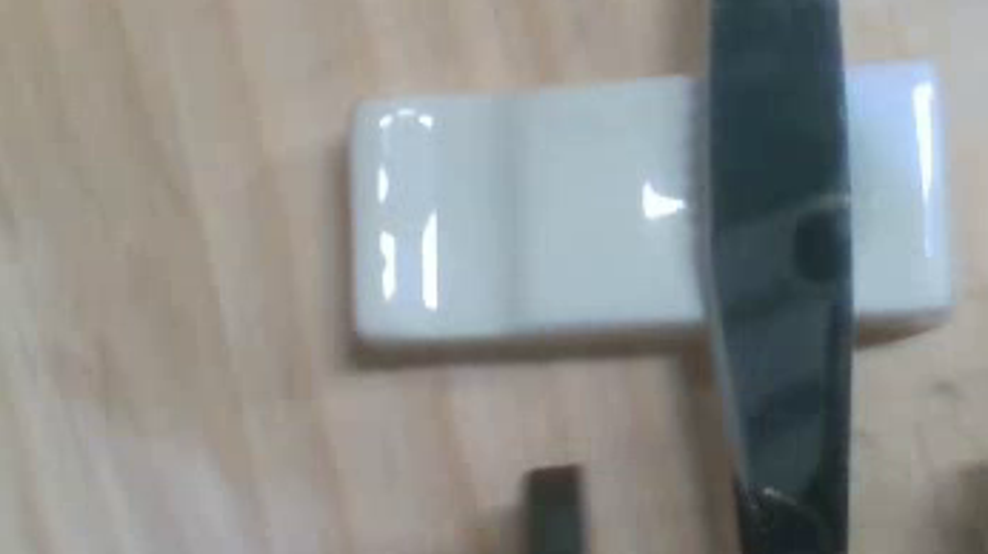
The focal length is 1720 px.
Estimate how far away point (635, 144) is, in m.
0.215
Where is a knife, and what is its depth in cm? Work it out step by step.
Pixel: (780, 115)
Endpoints: (704, 223), (849, 218)
Size in pixels = sqrt((849 - 704)^2 + (223 - 218)^2) = 145 px
Physical size ≈ 1.7 cm
Depth = focal length * physical size / size in pixels = 1720 * 1.7 / 145 = 20.2 cm
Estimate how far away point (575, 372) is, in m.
0.225
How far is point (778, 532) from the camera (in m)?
0.199
